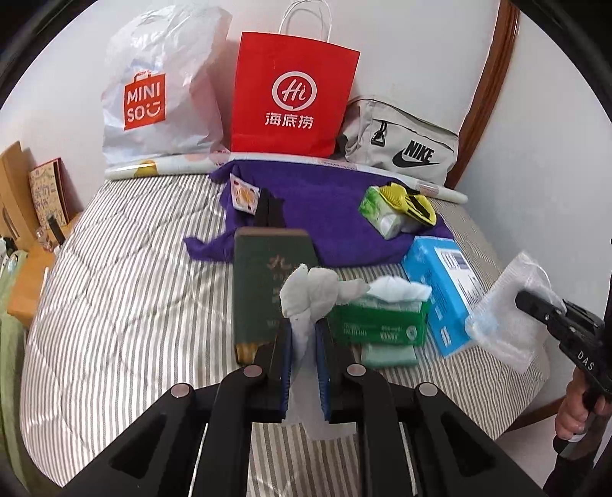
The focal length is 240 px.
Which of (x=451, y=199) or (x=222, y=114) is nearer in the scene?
(x=222, y=114)

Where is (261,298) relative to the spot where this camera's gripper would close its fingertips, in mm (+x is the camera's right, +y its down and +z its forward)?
(-32, -9, 49)

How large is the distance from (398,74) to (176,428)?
732mm

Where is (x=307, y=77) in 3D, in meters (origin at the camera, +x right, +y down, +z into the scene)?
(0.009, -0.354, 0.336)

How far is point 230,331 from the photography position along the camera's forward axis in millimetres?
220

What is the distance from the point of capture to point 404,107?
0.418 m

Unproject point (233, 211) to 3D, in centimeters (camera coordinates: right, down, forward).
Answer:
(-8.6, -6.7, 27.7)

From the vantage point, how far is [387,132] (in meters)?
0.443

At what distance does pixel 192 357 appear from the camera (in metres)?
0.193

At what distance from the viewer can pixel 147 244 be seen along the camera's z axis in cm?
26.6

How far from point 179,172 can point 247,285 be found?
314 mm

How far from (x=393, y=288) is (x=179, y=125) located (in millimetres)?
418

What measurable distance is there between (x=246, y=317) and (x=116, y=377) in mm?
157

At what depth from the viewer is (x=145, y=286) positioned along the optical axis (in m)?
0.227

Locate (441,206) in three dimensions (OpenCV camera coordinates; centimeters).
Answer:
(36.2, -15.5, 52.0)

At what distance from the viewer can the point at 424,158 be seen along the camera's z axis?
472 millimetres

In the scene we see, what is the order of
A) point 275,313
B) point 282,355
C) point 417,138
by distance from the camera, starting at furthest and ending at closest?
1. point 417,138
2. point 275,313
3. point 282,355

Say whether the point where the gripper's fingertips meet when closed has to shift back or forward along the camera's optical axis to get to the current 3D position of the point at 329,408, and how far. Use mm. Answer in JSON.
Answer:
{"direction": "back", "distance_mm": 64}

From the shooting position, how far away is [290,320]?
4.59 inches

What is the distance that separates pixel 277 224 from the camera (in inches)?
12.49

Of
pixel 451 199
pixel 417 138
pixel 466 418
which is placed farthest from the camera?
pixel 451 199

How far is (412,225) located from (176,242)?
355mm

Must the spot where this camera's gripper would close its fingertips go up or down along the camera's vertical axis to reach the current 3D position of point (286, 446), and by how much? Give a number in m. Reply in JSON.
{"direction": "down", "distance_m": 0.121}

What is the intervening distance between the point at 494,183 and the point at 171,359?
88.7 centimetres

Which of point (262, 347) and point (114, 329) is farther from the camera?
point (114, 329)

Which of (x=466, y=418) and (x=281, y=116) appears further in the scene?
(x=281, y=116)

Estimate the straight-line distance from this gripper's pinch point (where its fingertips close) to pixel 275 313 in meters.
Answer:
0.047
